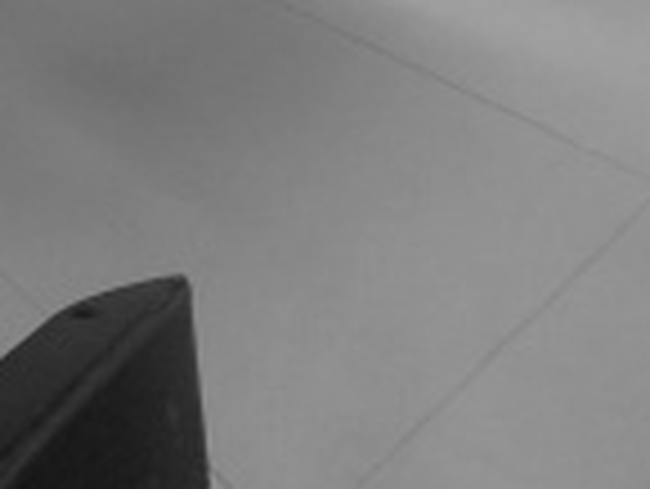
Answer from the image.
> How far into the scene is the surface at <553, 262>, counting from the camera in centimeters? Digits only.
17.1
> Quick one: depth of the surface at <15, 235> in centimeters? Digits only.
21.4
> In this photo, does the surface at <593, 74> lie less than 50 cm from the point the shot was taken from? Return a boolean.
true
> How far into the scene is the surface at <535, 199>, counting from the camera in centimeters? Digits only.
18.3
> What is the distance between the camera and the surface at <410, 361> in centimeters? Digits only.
16.5
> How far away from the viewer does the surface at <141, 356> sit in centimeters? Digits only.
8.7
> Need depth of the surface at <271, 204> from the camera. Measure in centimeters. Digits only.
20.1
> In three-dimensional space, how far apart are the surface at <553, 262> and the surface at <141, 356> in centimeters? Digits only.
10.2
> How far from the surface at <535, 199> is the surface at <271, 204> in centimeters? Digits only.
5.3
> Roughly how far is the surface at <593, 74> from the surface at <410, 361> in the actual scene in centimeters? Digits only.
8.1
